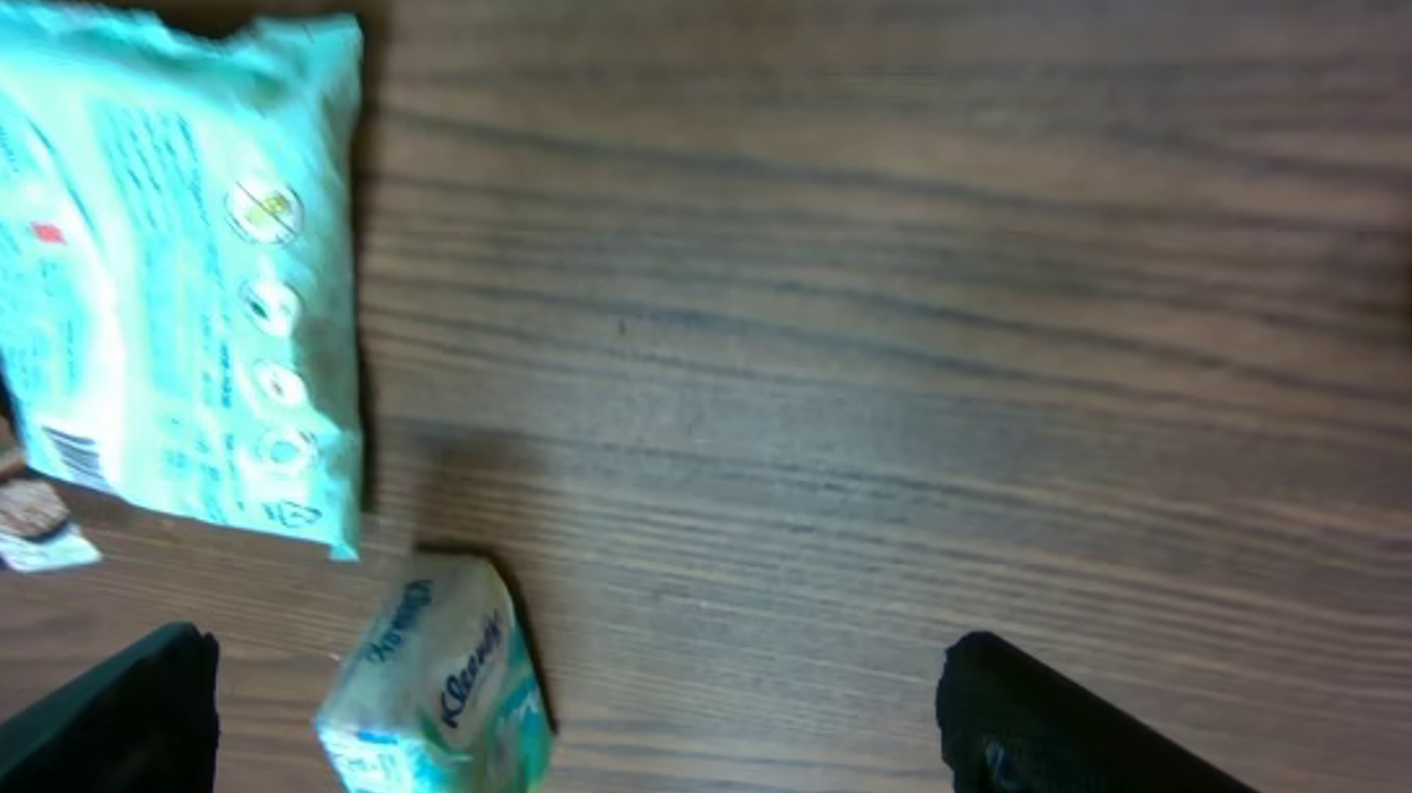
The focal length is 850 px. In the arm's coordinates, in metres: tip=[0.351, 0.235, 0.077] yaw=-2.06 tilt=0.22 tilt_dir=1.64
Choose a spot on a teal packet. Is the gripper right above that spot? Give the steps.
Teal packet: at (136, 144)
Where the gripper would land: (681, 331)
Error right in the image ≈ -0.086 m
Error up in the image ≈ 0.039 m
Image right, in the arm's axes = (cos(yaw), sin(yaw)) = (cos(-2.06), sin(-2.06)) = (-0.470, -0.883)
Image up, in the arm's axes = (-sin(yaw), cos(yaw)) = (0.883, -0.470)
Move = error right × image right + error up × image up = -0.086 × (-0.470, -0.883) + 0.039 × (0.883, -0.470) = (0.075, 0.058) m
New position = tip + move = (0.351, 0.235) + (0.075, 0.058) = (0.426, 0.293) m
Length of the move = √(0.075² + 0.058²) = 0.095 m
Lined up (within 0.02 m)? 0.095 ≥ 0.02, so no
